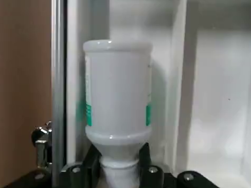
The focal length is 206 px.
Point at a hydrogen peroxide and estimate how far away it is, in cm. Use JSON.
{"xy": [117, 94], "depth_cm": 11.9}
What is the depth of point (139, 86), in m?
0.122
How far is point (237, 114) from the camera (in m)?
0.166
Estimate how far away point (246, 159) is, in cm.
16.7
